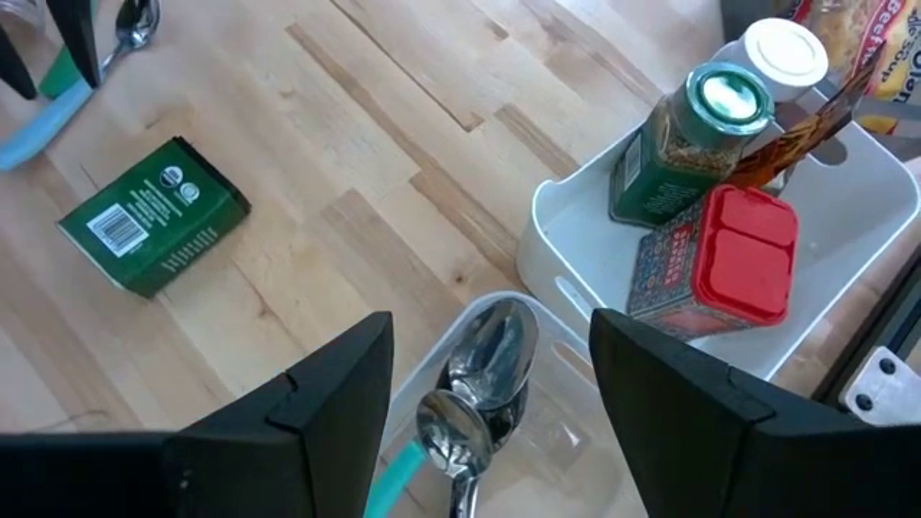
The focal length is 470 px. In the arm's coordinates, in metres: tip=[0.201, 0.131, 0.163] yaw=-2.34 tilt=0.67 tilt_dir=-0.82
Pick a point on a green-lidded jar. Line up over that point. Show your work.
Green-lidded jar: pixel (677, 144)
Where the gripper would land: (472, 370)
Gap right in the picture ~ 0.104 m
Gap up in the picture ~ 0.111 m
Picture right, in the arm's axes = (cos(yaw), sin(yaw)) = (cos(-2.34), sin(-2.34)) = (-0.696, -0.718)
Picture up, in the arm's axes = (-sin(yaw), cos(yaw)) = (0.718, -0.696)
Move = gap right * picture right + gap up * picture up = 0.104 * (-0.696, -0.718) + 0.111 * (0.718, -0.696) = (0.007, -0.152) m
Goal = tip + move = (0.201, 0.131) + (0.007, -0.152) = (0.208, -0.021) m
Length of the move = sqrt(0.007**2 + (-0.152)**2) = 0.152 m
Lined up already (within 0.02 m)? 0.152 >= 0.02, so no
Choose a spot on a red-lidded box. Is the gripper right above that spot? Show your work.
Red-lidded box: pixel (721, 259)
Where the gripper would land: (472, 370)
Gap right in the picture ~ 0.119 m
Gap up in the picture ~ 0.051 m
Picture right, in the arm's axes = (cos(yaw), sin(yaw)) = (cos(-2.34), sin(-2.34)) = (-0.696, -0.718)
Picture up, in the arm's axes = (-sin(yaw), cos(yaw)) = (0.718, -0.696)
Move = gap right * picture right + gap up * picture up = 0.119 * (-0.696, -0.718) + 0.051 * (0.718, -0.696) = (-0.046, -0.121) m
Goal = tip + move = (0.201, 0.131) + (-0.046, -0.121) = (0.155, 0.010) m
Length of the move = sqrt((-0.046)**2 + (-0.121)**2) = 0.129 m
Lined up (within 0.02 m)? 0.129 >= 0.02, so no
